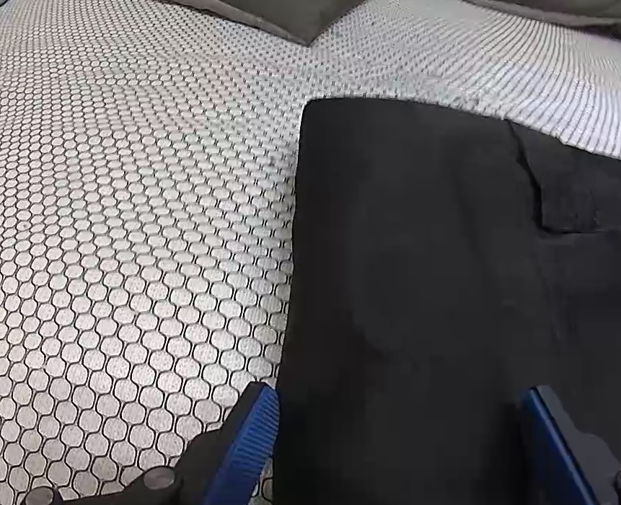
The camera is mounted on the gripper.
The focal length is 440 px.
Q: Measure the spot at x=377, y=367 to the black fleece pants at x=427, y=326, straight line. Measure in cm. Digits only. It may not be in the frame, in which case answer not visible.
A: 2.4
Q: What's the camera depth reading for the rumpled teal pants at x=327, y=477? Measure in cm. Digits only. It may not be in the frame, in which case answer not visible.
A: not visible
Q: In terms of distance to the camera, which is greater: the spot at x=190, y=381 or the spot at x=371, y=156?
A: spot at x=371, y=156
